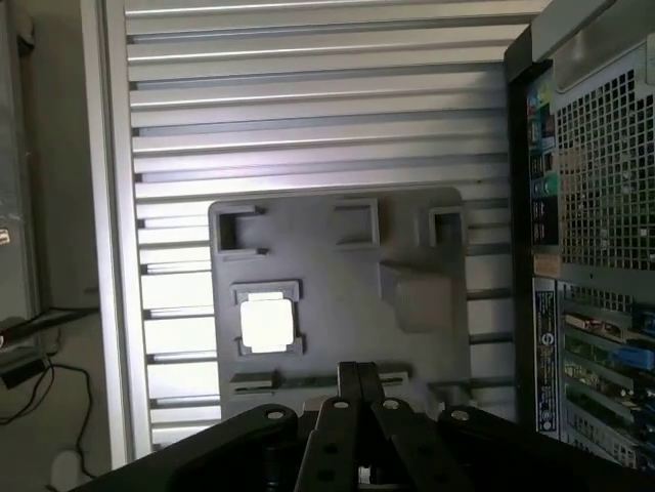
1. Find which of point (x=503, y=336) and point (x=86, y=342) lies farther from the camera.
Point (x=86, y=342), by depth.
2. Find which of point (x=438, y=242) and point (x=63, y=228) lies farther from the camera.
Point (x=63, y=228), by depth.
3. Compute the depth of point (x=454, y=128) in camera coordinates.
Estimated at 0.347m.
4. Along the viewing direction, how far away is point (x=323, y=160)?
Maybe 0.347m.
